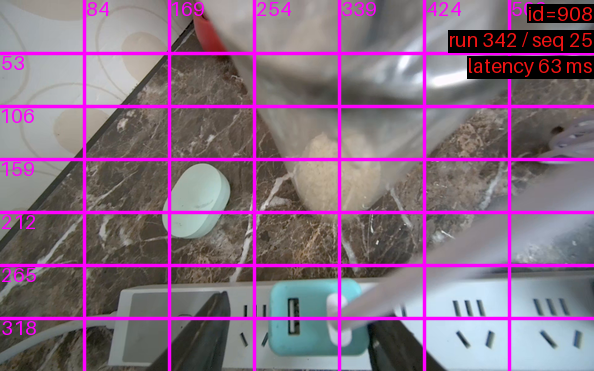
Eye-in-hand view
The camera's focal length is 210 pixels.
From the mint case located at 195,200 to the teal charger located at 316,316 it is 12.5 cm.
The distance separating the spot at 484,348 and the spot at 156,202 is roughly 26.0 cm.
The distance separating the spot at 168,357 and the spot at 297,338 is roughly 4.6 cm.
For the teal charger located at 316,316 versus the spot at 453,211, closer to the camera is the teal charger located at 316,316.
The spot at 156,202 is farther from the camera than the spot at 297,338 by 11.5 cm.
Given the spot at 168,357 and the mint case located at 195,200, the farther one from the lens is the mint case located at 195,200.
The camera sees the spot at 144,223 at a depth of 19.4 cm.
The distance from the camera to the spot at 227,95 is 22.1 cm.
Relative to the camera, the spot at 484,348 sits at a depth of 11.3 cm.
